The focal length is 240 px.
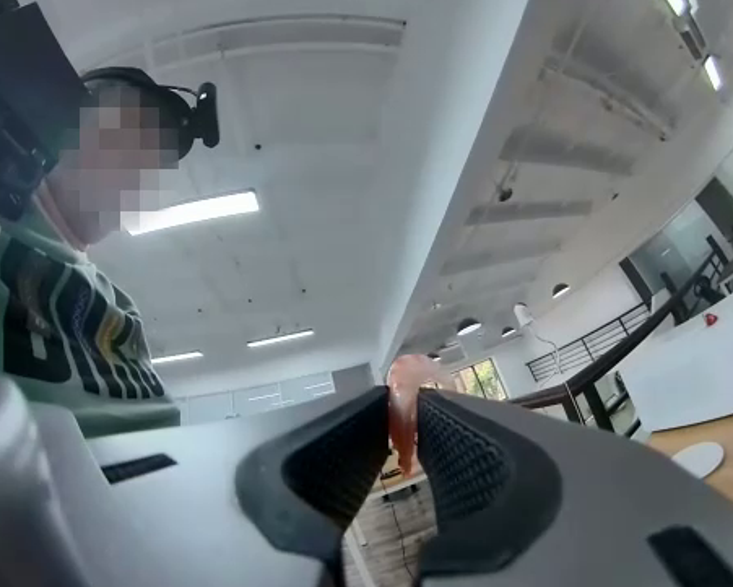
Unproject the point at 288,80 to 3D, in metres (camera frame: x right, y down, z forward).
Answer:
(-0.734, -1.770, 1.644)

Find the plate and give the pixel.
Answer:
(696,457)

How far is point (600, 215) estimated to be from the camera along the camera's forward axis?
174.12 inches

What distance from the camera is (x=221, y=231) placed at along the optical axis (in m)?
3.05

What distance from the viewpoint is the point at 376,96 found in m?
1.92

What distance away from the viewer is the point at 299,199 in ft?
9.54

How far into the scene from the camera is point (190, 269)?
3482 millimetres

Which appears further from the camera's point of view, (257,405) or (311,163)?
(257,405)

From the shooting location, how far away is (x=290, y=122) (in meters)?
2.02

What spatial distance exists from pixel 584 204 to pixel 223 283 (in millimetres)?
7775

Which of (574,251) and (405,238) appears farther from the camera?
(574,251)

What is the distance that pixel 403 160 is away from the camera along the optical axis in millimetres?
1909

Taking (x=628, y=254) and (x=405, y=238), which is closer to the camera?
(x=405, y=238)

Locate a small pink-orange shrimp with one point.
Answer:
(405, 408)

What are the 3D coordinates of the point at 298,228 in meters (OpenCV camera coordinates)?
(-0.962, -0.886, 3.334)

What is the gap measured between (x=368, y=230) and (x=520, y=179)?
8.761 ft

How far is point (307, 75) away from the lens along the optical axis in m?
1.64

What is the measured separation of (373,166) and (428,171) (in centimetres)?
138.5

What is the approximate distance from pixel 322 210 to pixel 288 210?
0.44m
